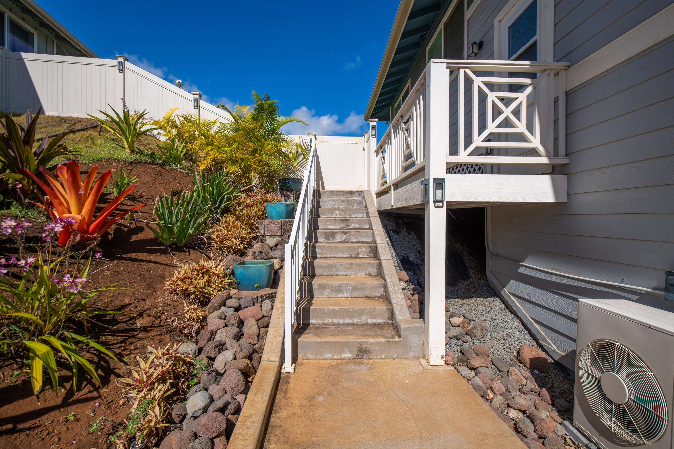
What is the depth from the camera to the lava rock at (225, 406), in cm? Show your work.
Edge pixels: (209, 413), (233, 397)
True size parallel to the image plane ≈ 21.6 cm
Apparent size = sqrt((233 - 209)^2 + (413 - 397)^2) = 29 px
Focal length ≈ 310 px
Depth = focal length * true size / apparent size = 310 * 21.6 / 29 = 230.9 cm
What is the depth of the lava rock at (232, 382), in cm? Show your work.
Edge pixels: (225, 372), (242, 392)
True size parallel to the image plane ≈ 21.8 cm
Apparent size = sqrt((242 - 225)^2 + (392 - 372)^2) = 26 px
Depth = focal length * true size / apparent size = 310 * 21.8 / 26 = 259.9 cm
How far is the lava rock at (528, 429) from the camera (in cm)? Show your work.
Edge pixels: (520, 418), (535, 439)
True size parallel to the image plane ≈ 19.4 cm
Apparent size = sqrt((535 - 520)^2 + (439 - 418)^2) = 26 px
Depth = focal length * true size / apparent size = 310 * 19.4 / 26 = 231.3 cm
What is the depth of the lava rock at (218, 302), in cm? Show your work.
Edge pixels: (229, 291), (206, 314)
True size parallel to the image plane ≈ 36.5 cm
Apparent size = sqrt((229 - 206)^2 + (314 - 291)^2) = 33 px
Depth = focal length * true size / apparent size = 310 * 36.5 / 33 = 342.9 cm
